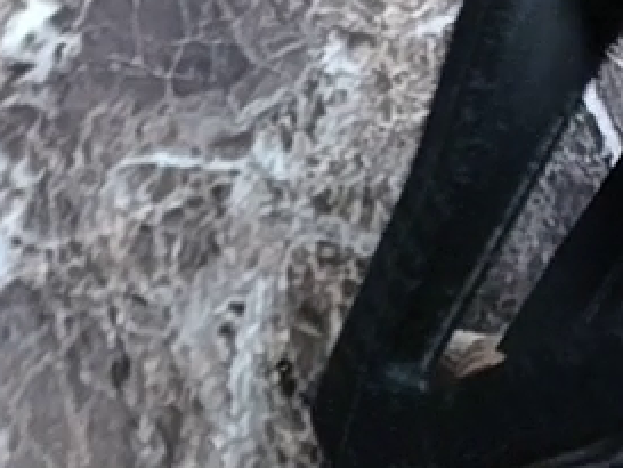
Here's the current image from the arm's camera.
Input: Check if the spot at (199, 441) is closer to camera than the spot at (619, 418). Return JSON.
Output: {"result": false}
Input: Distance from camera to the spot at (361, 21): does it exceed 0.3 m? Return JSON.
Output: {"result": false}
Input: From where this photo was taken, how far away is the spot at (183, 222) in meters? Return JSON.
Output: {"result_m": 0.115}
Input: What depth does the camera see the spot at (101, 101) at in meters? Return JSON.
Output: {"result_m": 0.119}
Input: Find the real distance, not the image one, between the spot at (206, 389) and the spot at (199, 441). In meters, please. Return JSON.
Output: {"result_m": 0.007}
